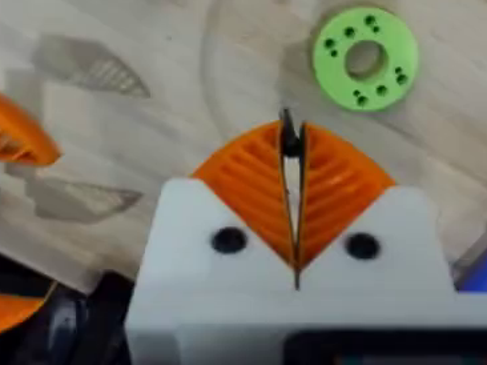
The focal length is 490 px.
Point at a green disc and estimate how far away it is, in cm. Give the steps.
Pixel: (362, 27)
Opposite edges: (313, 58), (418, 58)
Size in the image = 418 - 313 = 105 px
Physical size: about 8.9 cm
Distance = focal length * physical size / size in the image = 490 * 8.9 / 105 = 41.5 cm
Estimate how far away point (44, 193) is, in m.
0.474
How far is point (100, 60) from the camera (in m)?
0.434
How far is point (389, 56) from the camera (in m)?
0.410
